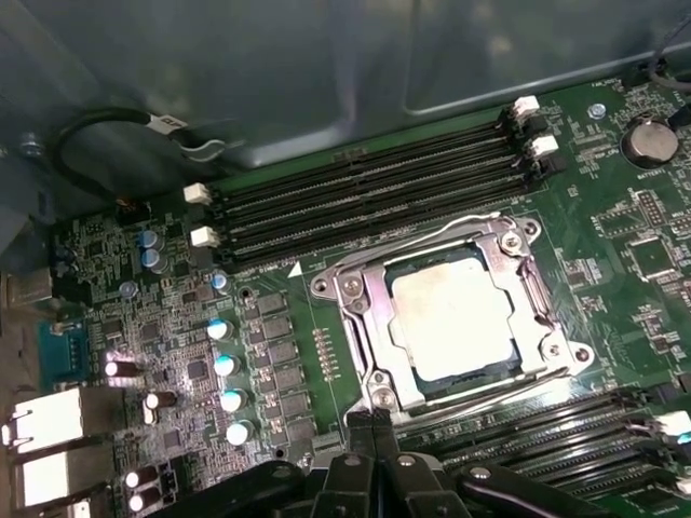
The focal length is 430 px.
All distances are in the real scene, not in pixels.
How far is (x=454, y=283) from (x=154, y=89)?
0.430ft

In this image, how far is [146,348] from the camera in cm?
18.0

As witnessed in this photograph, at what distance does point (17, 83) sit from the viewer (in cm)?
12.5

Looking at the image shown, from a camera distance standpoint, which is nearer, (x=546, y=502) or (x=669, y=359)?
(x=546, y=502)

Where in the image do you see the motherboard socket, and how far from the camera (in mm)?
(459, 325), 169 mm

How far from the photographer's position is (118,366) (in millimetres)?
168

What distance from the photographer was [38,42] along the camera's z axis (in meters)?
0.116

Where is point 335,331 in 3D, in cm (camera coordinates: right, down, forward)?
(-0.3, 2.8, 17.8)

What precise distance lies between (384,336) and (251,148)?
10.1 centimetres

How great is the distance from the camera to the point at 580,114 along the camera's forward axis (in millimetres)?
200

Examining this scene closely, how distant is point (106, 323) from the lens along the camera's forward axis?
183 mm

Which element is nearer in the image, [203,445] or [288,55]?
[288,55]

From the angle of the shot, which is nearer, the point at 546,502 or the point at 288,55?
the point at 546,502

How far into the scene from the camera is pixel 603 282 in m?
0.178

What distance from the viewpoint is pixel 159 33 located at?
4.90 inches

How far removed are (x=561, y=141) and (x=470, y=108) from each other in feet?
0.148

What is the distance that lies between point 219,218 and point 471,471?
0.436ft

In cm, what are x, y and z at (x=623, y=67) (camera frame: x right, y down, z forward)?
(13.3, -9.3, 20.1)
